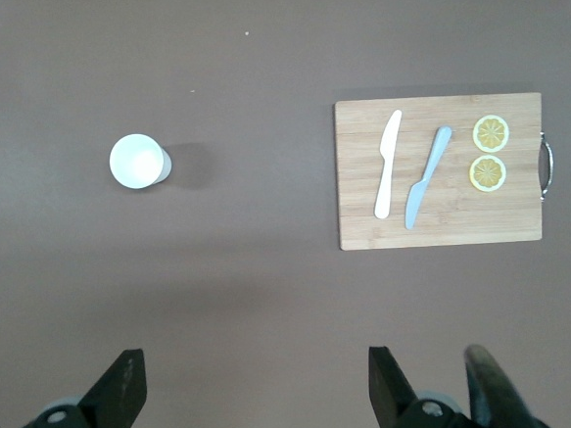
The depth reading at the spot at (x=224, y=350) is 63.5 cm.
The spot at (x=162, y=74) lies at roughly 60.7 cm from the camera.
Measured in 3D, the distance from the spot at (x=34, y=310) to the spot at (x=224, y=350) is 32.7 cm.
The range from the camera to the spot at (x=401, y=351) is 63.8 cm.
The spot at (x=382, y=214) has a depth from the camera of 61.2 cm.
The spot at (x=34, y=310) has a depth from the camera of 62.8 cm.
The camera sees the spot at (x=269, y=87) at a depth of 61.0 cm.
